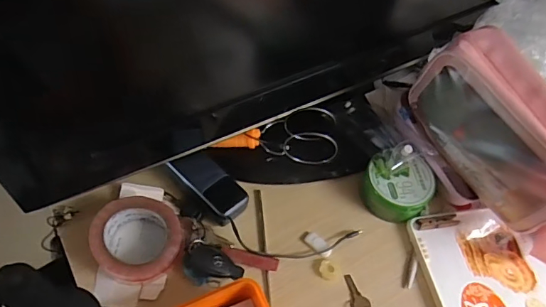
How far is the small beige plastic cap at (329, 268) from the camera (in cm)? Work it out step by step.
Opposite edges: (327, 259), (327, 280)
Actual size ≈ 2.9 cm
Size in the image = 280 − 259 = 21 px
Focal length ≈ 450 px
Depth = focal length × actual size ÷ size in the image = 450 × 2.9 ÷ 21 = 62.1 cm
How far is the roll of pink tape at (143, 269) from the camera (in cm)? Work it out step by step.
Opposite edges: (88, 239), (184, 239)
Actual size ≈ 12.4 cm
Size in the image = 184 − 88 = 96 px
Depth = focal length × actual size ÷ size in the image = 450 × 12.4 ÷ 96 = 58.1 cm
